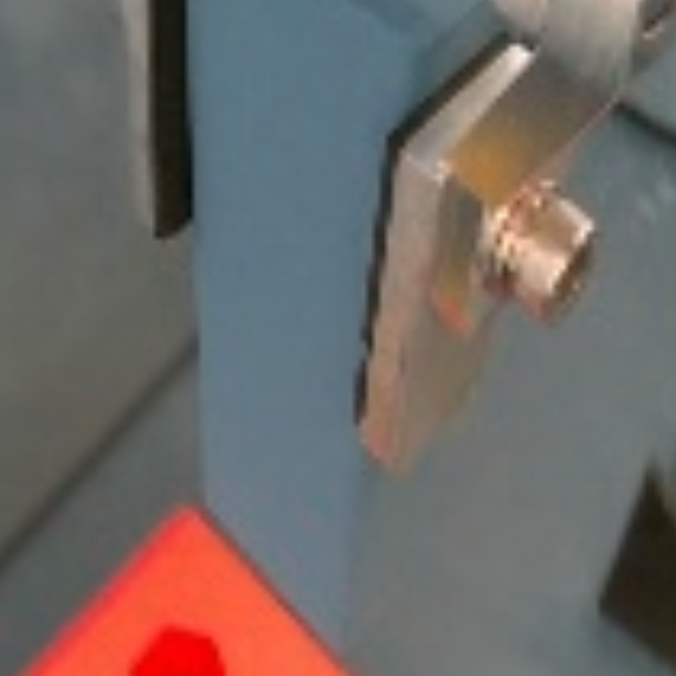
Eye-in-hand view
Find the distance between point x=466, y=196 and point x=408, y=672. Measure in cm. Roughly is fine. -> 33 centimeters
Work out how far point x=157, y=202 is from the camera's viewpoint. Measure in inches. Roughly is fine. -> 6 inches
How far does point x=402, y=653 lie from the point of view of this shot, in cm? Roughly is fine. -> 42 centimeters
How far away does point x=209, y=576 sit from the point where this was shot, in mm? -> 380 millimeters
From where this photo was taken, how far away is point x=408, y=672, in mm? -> 419 millimeters
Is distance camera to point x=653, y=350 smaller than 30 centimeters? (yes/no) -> No
